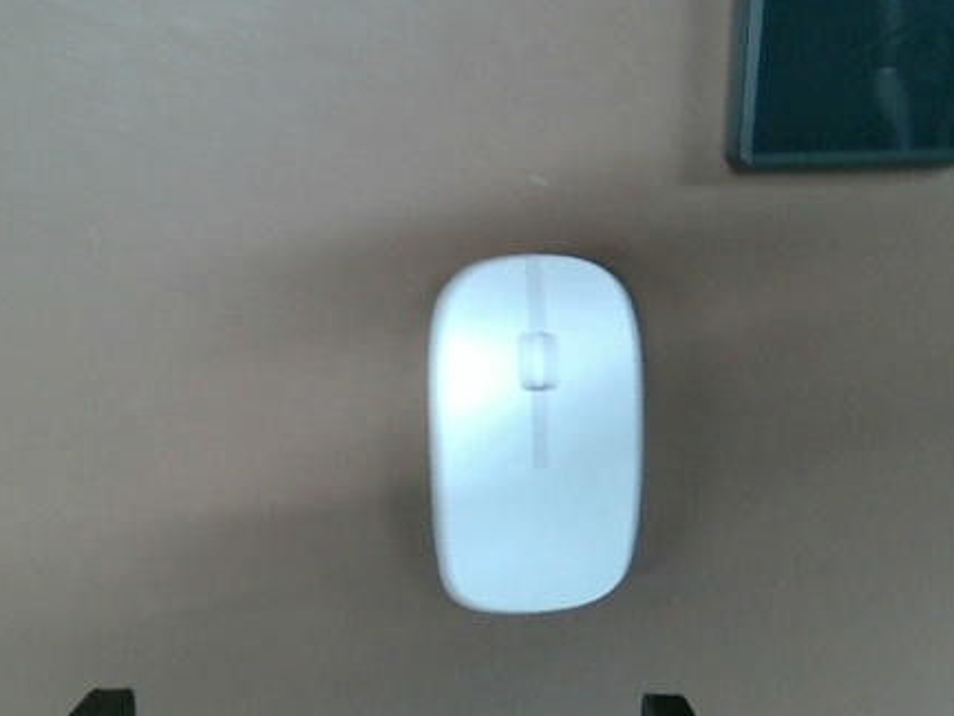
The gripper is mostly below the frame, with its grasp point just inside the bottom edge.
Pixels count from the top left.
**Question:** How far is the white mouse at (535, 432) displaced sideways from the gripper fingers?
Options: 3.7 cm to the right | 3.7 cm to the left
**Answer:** 3.7 cm to the right

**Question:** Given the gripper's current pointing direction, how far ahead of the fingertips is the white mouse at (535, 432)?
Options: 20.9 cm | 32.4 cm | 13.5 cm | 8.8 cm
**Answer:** 8.8 cm

